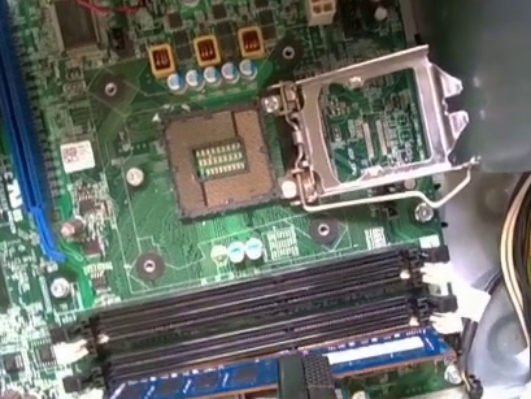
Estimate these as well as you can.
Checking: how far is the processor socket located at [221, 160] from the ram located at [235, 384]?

Approx. 0.089 m

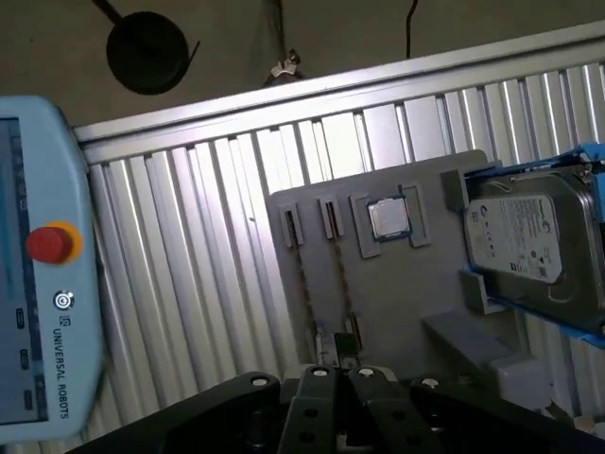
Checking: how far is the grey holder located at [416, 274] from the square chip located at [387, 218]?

Approx. 0.062 m

